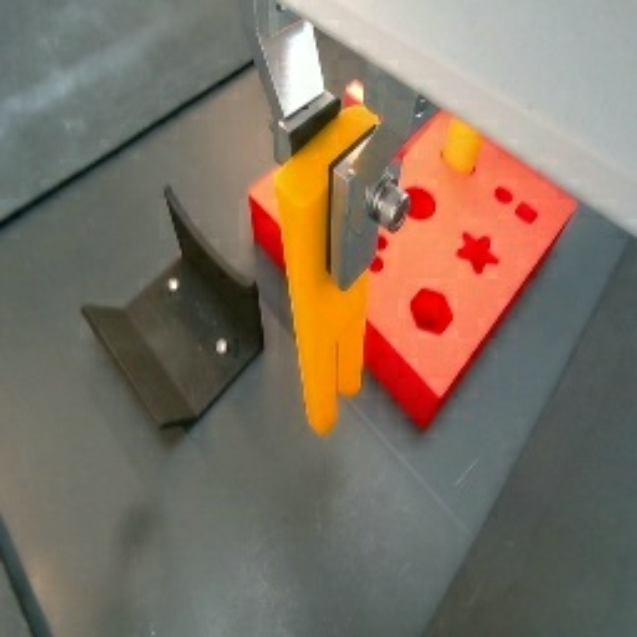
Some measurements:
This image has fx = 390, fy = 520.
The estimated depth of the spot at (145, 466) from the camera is 0.313m.
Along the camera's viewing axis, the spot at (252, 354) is 0.350m out.
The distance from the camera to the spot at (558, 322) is 0.377m.
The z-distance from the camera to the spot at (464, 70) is 0.068m.
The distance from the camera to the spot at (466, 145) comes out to 0.373m.
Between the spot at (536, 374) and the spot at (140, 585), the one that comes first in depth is the spot at (140, 585).
